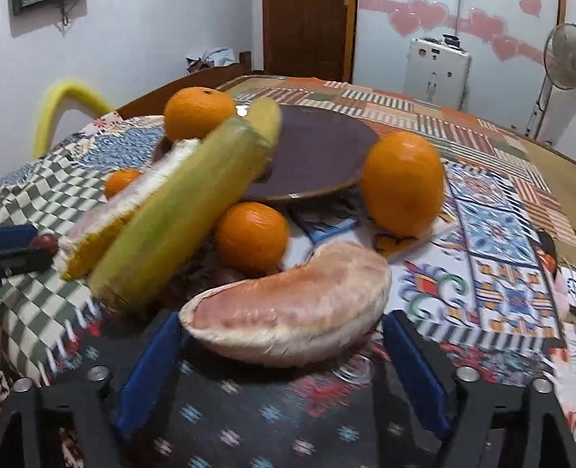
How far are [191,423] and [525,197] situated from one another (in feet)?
2.726

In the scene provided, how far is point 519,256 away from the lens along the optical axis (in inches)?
6.46

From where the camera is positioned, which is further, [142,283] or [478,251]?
[478,251]

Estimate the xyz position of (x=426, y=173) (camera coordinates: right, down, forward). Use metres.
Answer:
(0.076, -0.033, 0.146)

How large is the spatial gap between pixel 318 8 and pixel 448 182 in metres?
2.601

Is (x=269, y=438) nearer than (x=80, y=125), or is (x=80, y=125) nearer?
(x=269, y=438)

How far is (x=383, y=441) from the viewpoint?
8.8 centimetres

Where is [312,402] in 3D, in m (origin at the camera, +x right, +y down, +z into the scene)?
(0.010, 0.066, 0.101)

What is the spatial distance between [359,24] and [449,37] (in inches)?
24.73

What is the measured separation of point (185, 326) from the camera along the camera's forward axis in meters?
0.094

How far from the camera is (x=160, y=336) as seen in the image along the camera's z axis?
0.274 feet

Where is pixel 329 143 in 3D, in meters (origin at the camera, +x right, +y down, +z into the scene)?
(0.037, -0.081, 0.253)

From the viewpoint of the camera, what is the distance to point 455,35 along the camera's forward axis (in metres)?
1.347

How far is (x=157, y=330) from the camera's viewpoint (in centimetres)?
8.5

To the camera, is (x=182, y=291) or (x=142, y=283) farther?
(x=182, y=291)

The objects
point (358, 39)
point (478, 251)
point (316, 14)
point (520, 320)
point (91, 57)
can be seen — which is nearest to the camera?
point (520, 320)

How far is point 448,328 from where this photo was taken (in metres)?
0.128

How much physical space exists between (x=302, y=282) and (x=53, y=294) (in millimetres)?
151

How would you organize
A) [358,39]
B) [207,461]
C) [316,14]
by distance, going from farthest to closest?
[316,14]
[358,39]
[207,461]

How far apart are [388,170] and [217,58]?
1.914 metres

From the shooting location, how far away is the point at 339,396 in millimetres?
103

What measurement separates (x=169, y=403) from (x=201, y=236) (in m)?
0.076

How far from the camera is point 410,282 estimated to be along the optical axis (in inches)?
5.96
